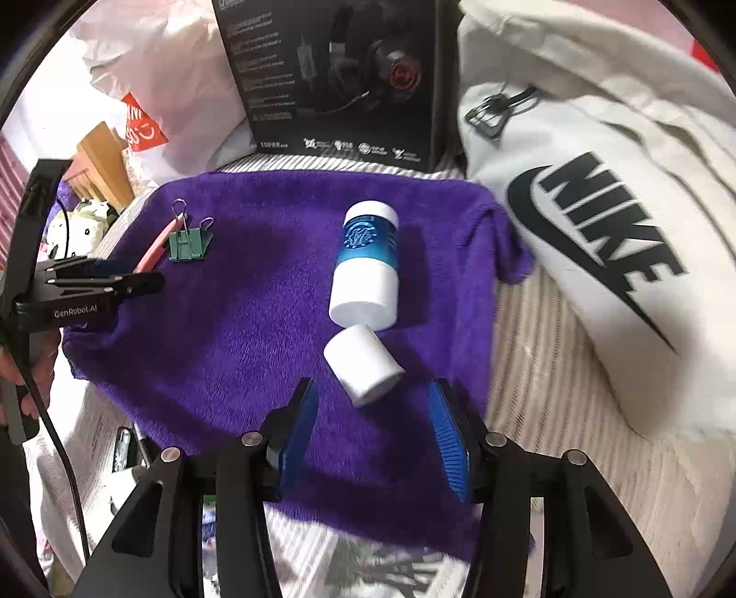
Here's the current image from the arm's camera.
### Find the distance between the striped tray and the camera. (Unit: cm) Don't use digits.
not visible

